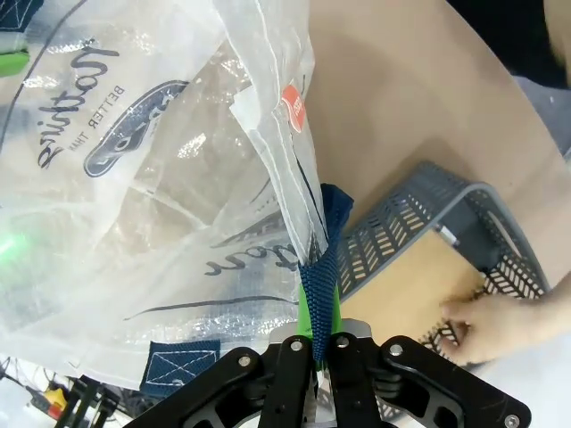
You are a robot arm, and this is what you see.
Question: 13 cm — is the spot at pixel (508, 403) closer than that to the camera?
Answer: yes

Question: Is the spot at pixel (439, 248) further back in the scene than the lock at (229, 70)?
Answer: I don't see the lock anywhere in the frame.

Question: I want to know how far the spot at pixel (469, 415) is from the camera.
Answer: I'd say 6.2 cm.

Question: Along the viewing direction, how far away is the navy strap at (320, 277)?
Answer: Somewhere near 11.6 cm.

